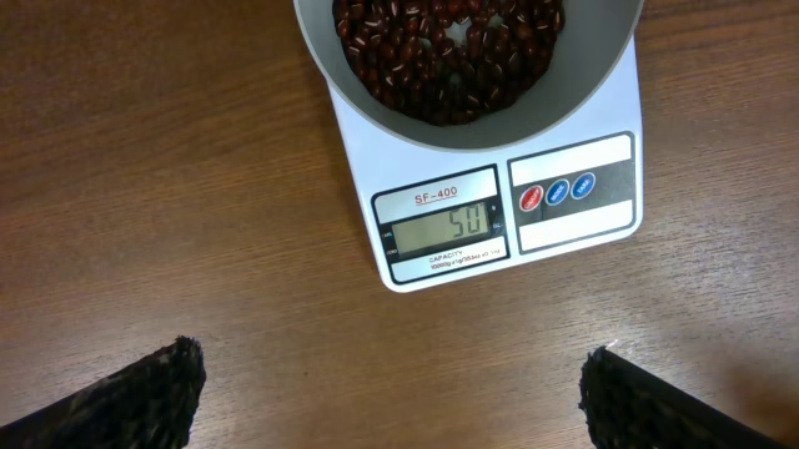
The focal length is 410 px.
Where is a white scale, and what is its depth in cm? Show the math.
Pixel: (472, 212)
Endpoints: (358, 192), (641, 145)
Size in pixels = sqrt((641 - 358)**2 + (192 - 145)**2) = 287 px
True size ~ 15.2 cm
Depth = focal length * true size / size in pixels = 410 * 15.2 / 287 = 21.7 cm
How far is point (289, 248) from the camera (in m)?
0.240
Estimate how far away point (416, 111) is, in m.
0.201
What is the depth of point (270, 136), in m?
0.225
